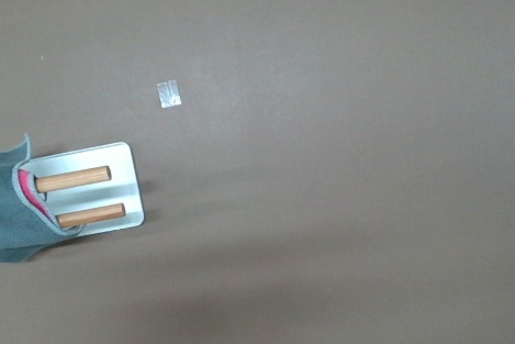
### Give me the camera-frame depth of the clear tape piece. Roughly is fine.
526 millimeters.

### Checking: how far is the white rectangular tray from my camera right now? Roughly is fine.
534 millimeters.

